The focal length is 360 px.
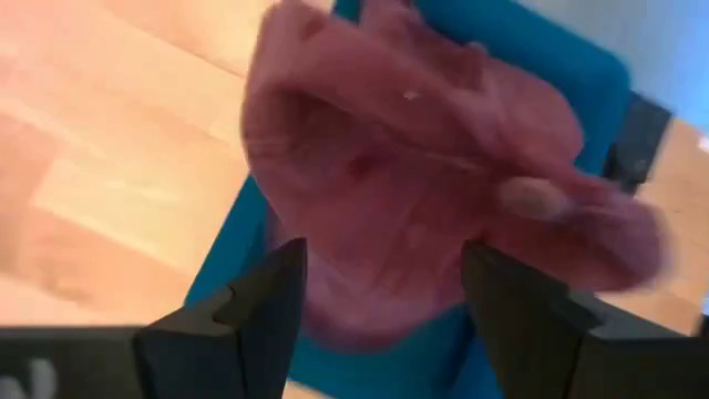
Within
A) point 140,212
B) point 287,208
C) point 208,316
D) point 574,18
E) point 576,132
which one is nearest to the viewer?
point 208,316

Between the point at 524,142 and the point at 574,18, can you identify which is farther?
the point at 574,18

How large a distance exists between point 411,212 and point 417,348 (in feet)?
0.363

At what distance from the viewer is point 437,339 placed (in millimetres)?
254

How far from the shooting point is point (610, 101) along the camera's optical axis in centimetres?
22.1

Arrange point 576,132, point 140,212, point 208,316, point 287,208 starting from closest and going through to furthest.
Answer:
point 208,316
point 287,208
point 576,132
point 140,212

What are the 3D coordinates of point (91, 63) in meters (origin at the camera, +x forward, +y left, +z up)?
(0.256, 0.188, 0.098)

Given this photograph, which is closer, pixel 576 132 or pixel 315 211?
pixel 315 211

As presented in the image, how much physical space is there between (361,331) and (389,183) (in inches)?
3.76

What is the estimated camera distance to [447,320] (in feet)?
0.831

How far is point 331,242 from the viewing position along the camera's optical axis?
0.187 meters

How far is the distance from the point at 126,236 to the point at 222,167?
0.081 m

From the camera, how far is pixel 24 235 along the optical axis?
245 millimetres

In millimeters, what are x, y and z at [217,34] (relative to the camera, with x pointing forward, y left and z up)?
(266, 101, 123)

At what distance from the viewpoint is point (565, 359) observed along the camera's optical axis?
0.207 feet

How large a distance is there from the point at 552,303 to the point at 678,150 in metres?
0.347

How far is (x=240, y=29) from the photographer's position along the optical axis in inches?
10.56

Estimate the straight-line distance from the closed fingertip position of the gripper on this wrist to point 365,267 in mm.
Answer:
85

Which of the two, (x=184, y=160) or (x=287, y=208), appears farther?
(x=184, y=160)

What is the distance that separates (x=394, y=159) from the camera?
19.9 centimetres

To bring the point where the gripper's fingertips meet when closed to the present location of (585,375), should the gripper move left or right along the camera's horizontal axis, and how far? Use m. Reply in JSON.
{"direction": "right", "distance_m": 0.028}

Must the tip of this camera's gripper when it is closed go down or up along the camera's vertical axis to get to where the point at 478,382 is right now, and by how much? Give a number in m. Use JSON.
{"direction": "down", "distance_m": 0.098}

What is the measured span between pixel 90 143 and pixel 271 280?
9.91 inches

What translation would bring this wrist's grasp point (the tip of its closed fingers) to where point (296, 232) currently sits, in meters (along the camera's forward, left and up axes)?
(0.075, 0.039, 0.003)

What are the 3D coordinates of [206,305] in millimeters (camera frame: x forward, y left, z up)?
(66, 27, -19)

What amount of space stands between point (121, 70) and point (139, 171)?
75mm

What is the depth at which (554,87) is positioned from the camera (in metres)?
0.240
